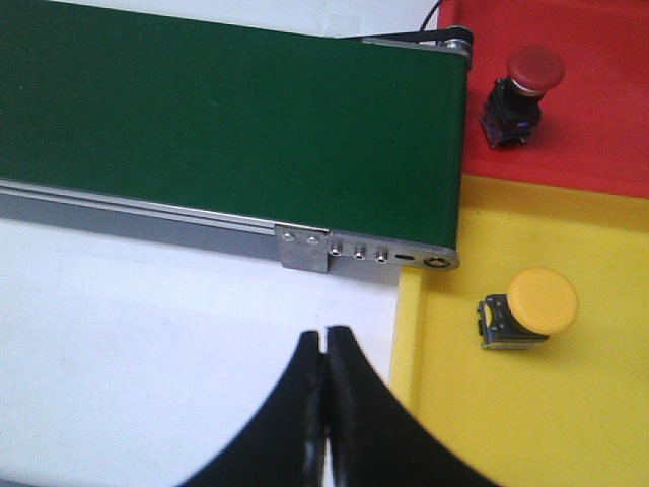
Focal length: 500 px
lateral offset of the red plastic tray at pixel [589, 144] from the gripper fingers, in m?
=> 0.211 right
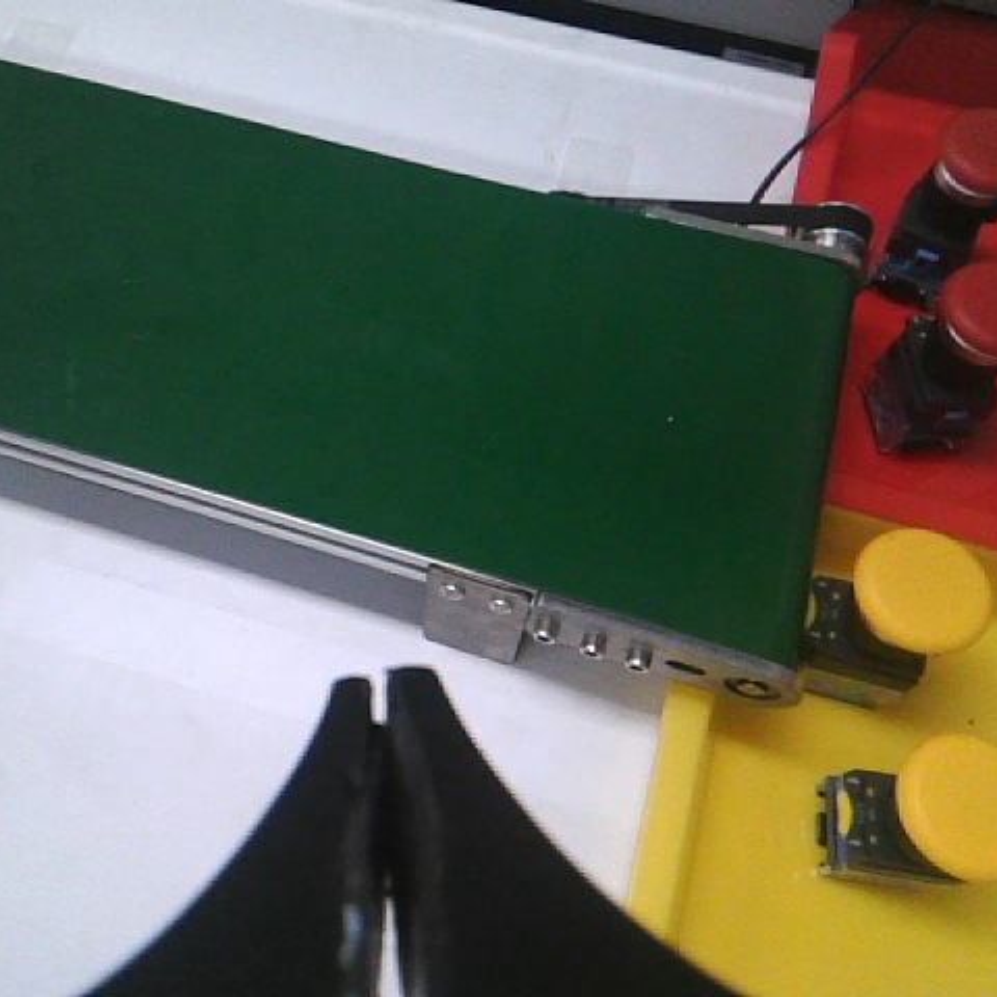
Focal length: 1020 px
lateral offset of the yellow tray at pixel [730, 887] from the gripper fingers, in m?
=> 0.110 right
